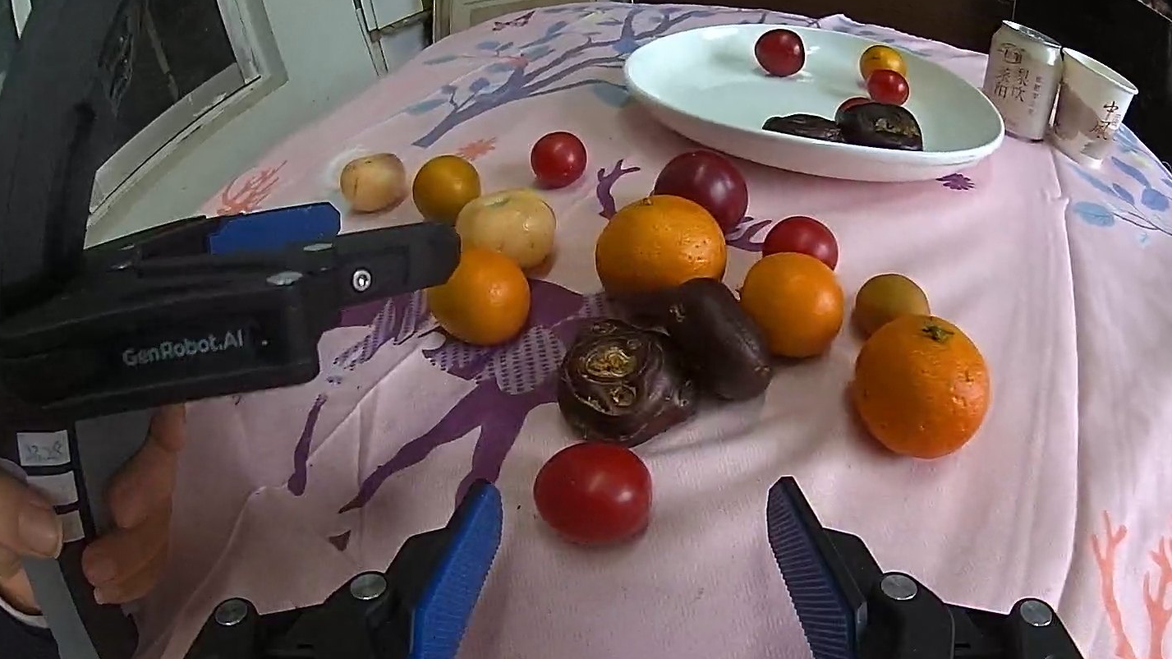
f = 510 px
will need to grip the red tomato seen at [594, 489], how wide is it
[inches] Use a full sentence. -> The physical width of the red tomato seen at [594, 489] comes out to 1.2 in.
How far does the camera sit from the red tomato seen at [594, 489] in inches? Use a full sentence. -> The estimated depth of the red tomato seen at [594, 489] from the camera is 4.9 in.
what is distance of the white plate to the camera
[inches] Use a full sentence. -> In camera coordinates, the white plate has a depth of 13.1 in.
